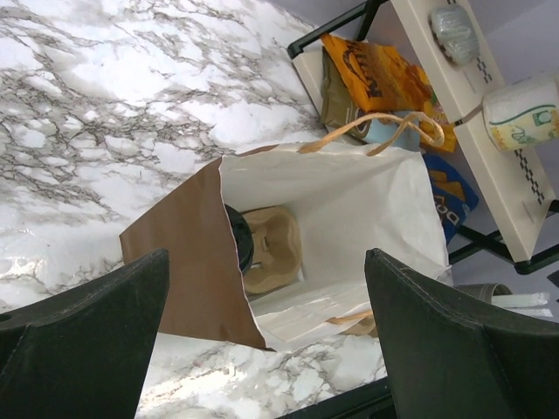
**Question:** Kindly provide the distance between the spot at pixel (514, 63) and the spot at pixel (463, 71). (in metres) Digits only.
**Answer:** 0.306

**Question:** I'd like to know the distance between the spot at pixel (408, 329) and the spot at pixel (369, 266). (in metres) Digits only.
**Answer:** 0.045

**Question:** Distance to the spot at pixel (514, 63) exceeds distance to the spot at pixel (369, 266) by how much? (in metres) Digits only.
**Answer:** 0.585

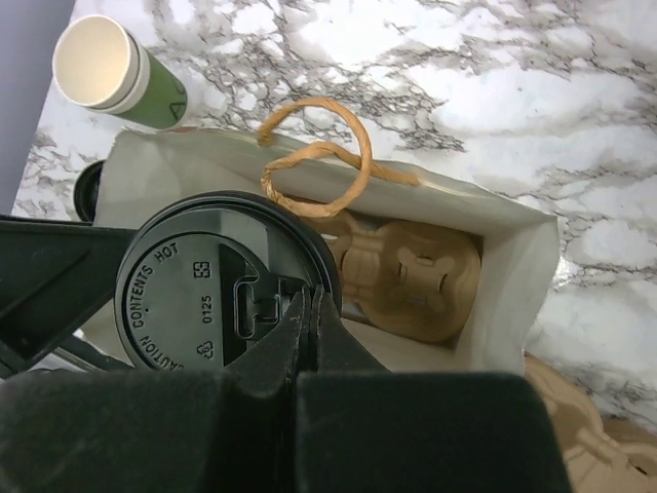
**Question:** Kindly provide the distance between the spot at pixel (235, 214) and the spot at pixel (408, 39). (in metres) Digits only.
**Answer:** 0.383

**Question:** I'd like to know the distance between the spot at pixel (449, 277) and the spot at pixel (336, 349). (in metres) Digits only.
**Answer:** 0.309

